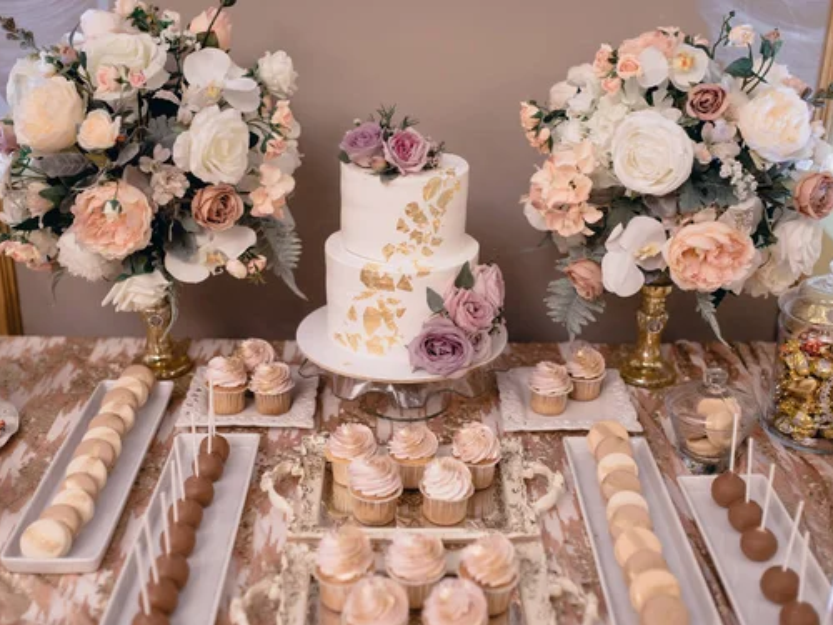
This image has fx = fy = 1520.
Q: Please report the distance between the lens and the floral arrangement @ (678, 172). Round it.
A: It's 182 cm away.
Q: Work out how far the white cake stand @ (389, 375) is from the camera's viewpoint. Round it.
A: Around 190 cm.
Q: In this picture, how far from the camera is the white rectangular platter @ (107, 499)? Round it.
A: The camera is 179 cm from the white rectangular platter @ (107, 499).
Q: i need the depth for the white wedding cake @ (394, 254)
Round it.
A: That's 190 cm.
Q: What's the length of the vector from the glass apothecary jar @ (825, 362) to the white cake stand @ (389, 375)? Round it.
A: approx 54 cm
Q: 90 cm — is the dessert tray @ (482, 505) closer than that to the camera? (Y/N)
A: N
